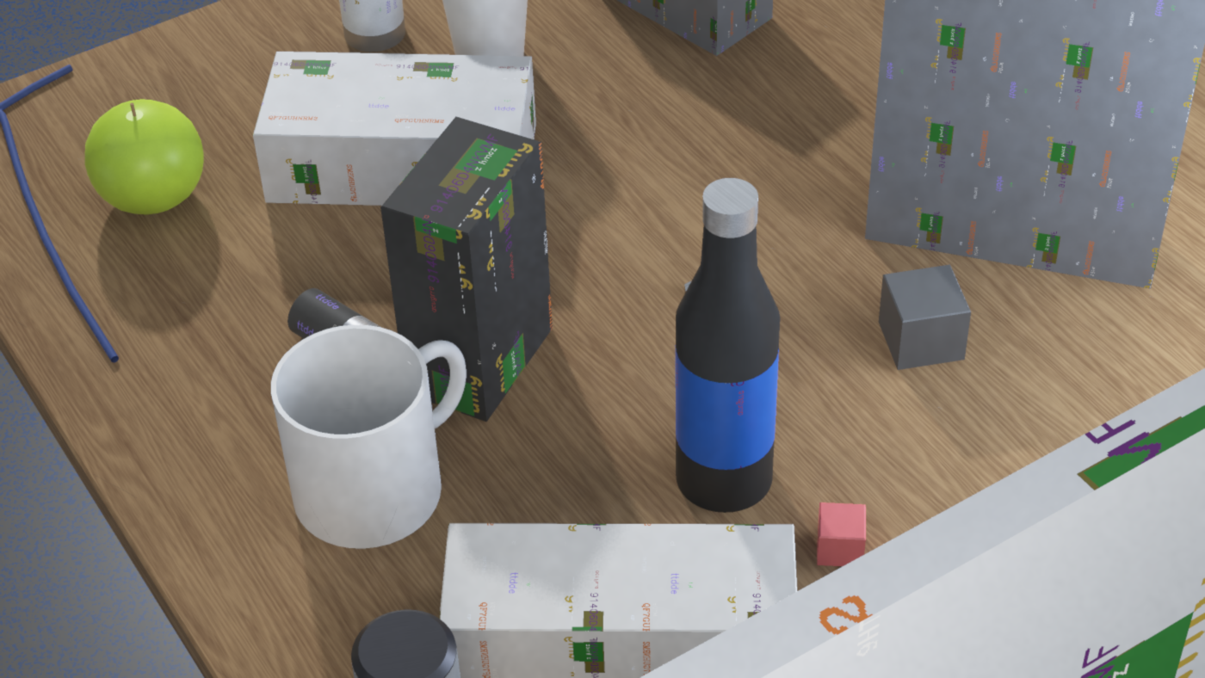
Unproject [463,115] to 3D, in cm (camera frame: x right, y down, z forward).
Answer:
(-9.6, -15.5, 146.7)

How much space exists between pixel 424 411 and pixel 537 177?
0.551 ft

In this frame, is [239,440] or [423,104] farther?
[423,104]

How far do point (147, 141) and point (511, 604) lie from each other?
475mm

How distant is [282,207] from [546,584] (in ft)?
1.451

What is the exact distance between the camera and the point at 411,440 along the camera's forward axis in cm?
123.7

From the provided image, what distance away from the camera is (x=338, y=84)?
149.4 cm

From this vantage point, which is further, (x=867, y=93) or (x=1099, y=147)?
(x=867, y=93)

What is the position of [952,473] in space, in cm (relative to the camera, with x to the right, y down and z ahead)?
(21.6, 8.3, 131.0)

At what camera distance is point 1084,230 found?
140.0 centimetres

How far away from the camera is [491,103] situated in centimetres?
147.5

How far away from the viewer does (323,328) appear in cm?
137.4

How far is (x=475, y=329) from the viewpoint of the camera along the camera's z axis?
1.290 meters

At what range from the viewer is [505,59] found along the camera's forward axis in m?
1.510

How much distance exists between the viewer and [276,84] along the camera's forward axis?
4.909ft

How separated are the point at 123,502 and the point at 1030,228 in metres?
0.616

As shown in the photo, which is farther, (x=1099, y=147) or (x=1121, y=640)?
(x=1099, y=147)
